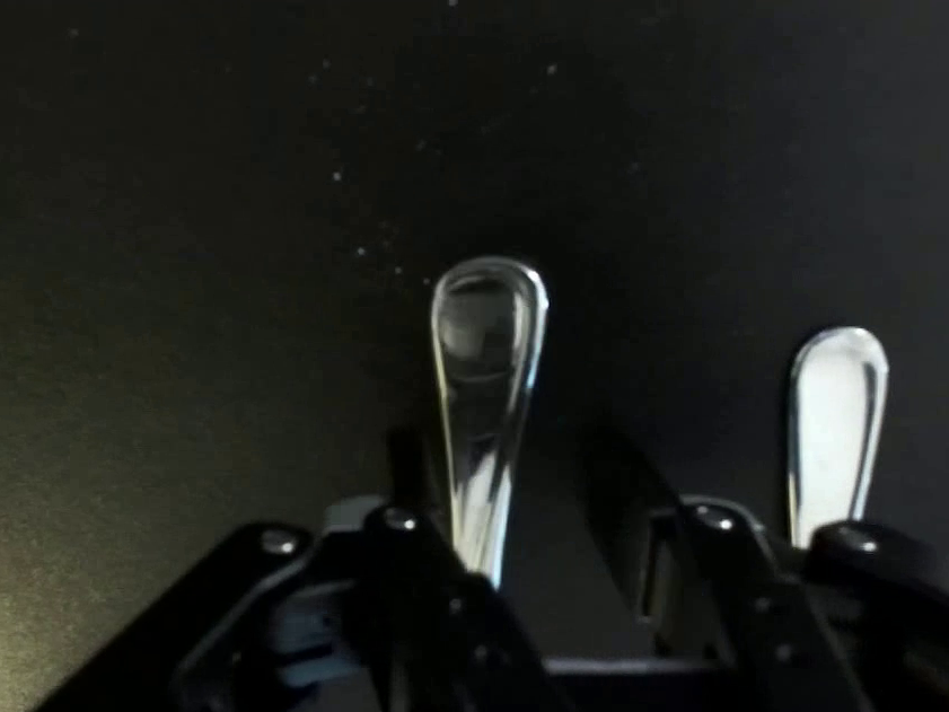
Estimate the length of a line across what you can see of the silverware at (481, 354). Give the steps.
Real span ≈ 5.8 cm
Edge pixels: (451, 525), (499, 257)
Span in pixels = √((499 - 451)² + (525 - 257)²) = 272 px
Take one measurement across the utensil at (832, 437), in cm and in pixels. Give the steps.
Real span ≈ 1.7 cm
Edge pixels: (789, 435), (876, 440)
Span in pixels = √((876 - 789)² + (440 - 435)²) = 87 px
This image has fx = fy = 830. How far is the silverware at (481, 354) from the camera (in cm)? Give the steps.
Distance = focal length · real span / span in pixels = 830 · 5.8 / 272 = 17.7 cm
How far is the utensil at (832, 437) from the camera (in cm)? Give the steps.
Distance = focal length · real span / span in pixels = 830 · 1.7 / 87 = 16.2 cm
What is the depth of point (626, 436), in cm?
17.7
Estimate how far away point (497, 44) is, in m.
0.161
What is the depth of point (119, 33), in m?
0.173
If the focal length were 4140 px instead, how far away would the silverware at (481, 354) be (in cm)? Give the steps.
Distance = focal length · real span / span in pixels = 4140 · 5.8 / 272 = 88.3 cm
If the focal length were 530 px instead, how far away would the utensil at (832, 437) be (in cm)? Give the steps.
Distance = focal length · real span / span in pixels = 530 · 1.7 / 87 = 10.4 cm
